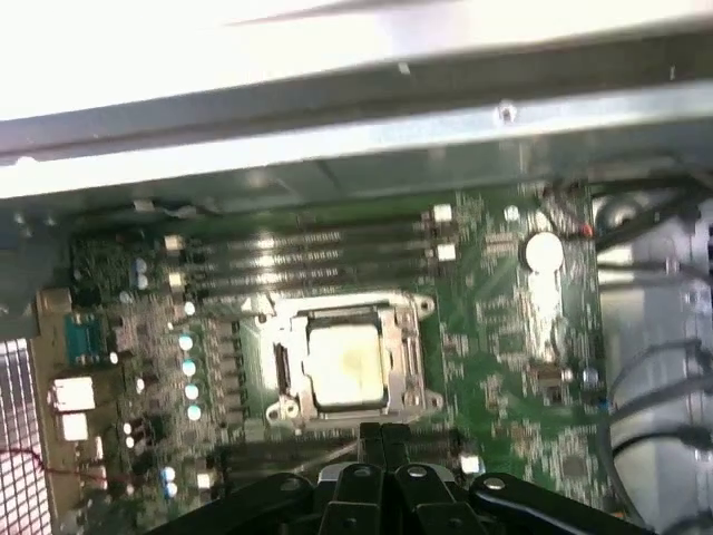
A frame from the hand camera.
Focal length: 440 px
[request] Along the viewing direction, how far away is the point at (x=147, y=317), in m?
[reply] 0.266 metres
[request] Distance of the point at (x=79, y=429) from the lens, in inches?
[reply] 9.5 inches
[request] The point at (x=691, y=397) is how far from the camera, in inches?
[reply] 10.2 inches
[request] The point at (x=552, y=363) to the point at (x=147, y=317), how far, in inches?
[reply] 9.4 inches
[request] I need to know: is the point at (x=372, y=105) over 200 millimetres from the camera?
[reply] no
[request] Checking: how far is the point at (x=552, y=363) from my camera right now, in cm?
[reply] 24.9 centimetres
